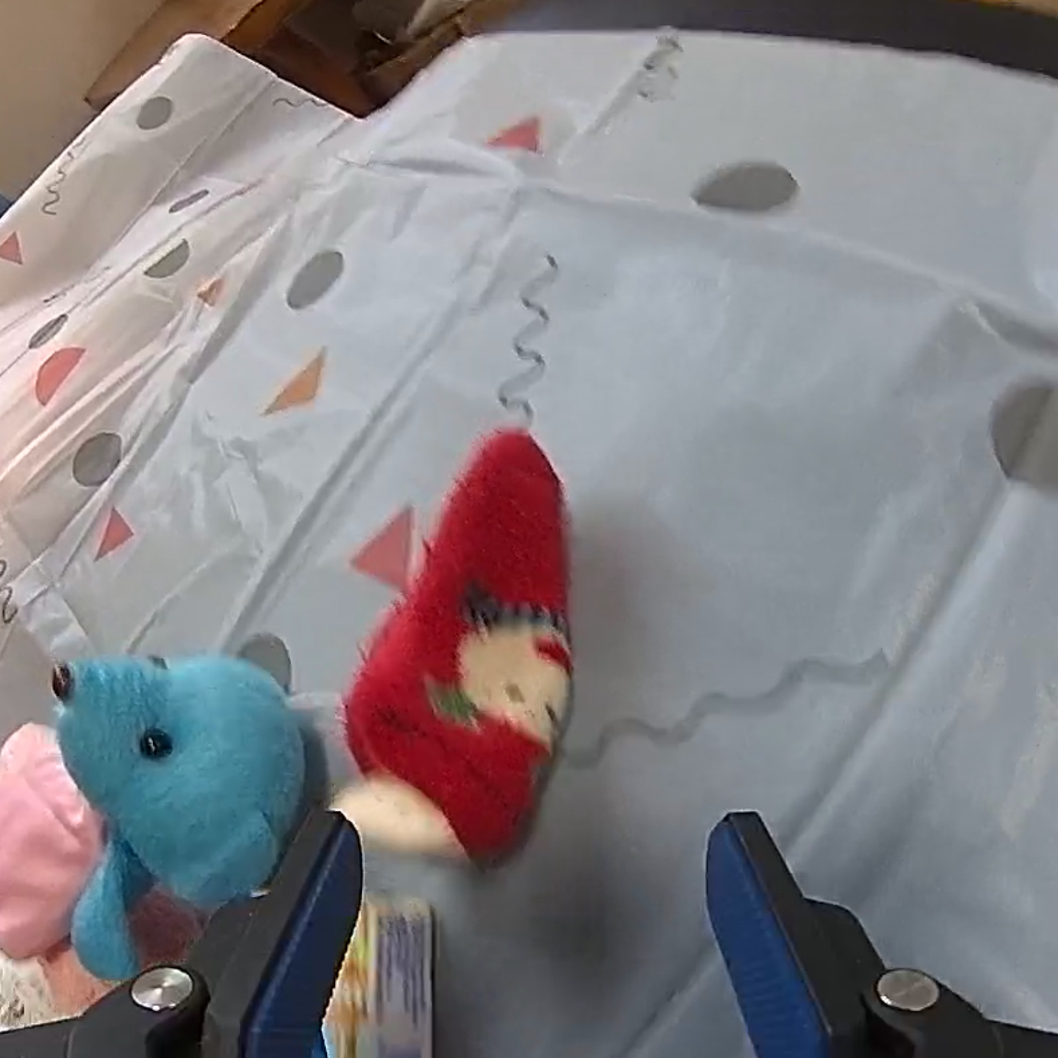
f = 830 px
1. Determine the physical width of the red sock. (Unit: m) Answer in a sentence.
The true width of the red sock is 0.04 metres.
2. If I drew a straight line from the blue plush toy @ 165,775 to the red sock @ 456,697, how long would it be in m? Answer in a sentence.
The Euclidean distance from the blue plush toy @ 165,775 to the red sock @ 456,697 measures 0.08 metres.
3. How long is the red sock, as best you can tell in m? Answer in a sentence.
The longest measurement of the red sock is around 0.09 metres.
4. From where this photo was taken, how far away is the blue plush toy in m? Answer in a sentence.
From where the picture was taken, the blue plush toy is about 0.19 metres away.
